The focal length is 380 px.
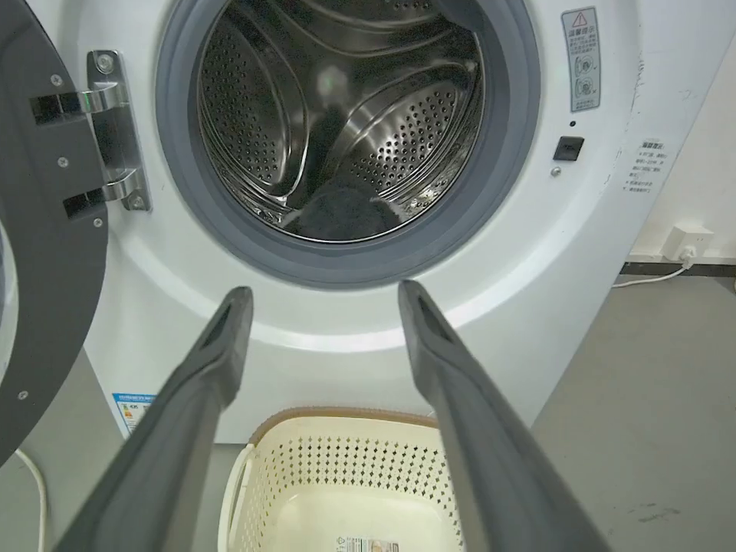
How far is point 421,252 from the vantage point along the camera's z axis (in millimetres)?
412

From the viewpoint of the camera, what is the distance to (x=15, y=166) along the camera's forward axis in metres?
0.221

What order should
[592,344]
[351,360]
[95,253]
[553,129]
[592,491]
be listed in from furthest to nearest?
[592,344] → [592,491] → [351,360] → [553,129] → [95,253]

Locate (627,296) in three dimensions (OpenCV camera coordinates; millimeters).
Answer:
(671, 53, 1047)

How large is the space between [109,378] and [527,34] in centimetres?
58.3

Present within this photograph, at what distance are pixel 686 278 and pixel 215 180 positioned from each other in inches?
52.11

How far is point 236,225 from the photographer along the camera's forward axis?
1.247ft

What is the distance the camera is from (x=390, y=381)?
0.491 meters

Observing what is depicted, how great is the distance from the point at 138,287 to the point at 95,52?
0.736ft

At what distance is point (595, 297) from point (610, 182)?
13.7 centimetres

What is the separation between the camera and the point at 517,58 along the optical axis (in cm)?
31.3

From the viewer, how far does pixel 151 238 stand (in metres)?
0.367

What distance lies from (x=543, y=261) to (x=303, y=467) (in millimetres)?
404

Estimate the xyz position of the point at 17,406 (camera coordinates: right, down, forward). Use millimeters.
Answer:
(-284, 108, 267)

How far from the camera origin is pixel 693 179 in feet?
3.266

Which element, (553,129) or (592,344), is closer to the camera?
(553,129)

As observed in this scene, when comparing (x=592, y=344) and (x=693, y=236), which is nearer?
(x=592, y=344)

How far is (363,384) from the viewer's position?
49.1 centimetres

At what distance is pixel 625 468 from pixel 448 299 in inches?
18.37

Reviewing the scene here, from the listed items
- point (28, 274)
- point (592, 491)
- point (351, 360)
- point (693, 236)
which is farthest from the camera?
point (693, 236)

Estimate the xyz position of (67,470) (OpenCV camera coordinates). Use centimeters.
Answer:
(-44.6, 29.2, 50.2)

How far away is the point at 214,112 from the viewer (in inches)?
14.88
